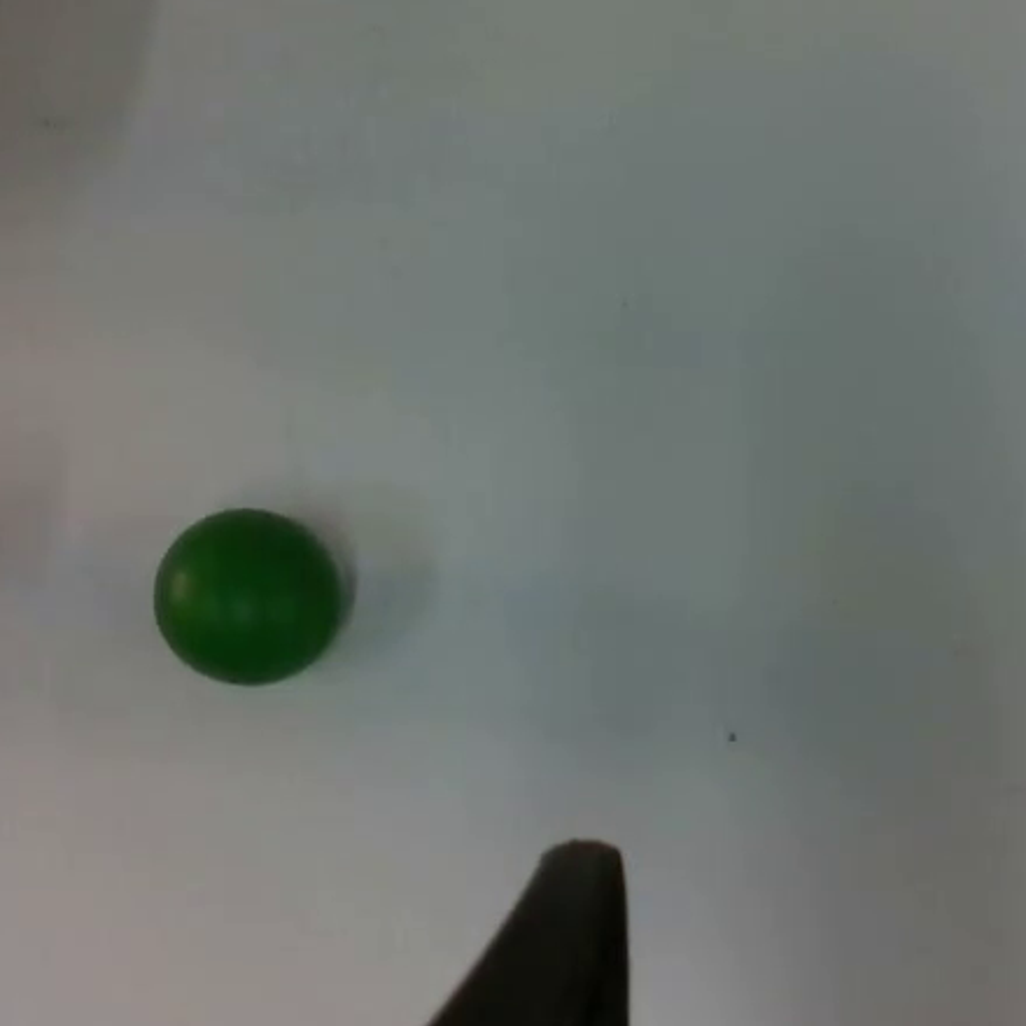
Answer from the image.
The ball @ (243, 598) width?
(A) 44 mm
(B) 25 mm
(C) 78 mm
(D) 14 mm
A
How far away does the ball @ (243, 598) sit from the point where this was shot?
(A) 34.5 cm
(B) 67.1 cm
A
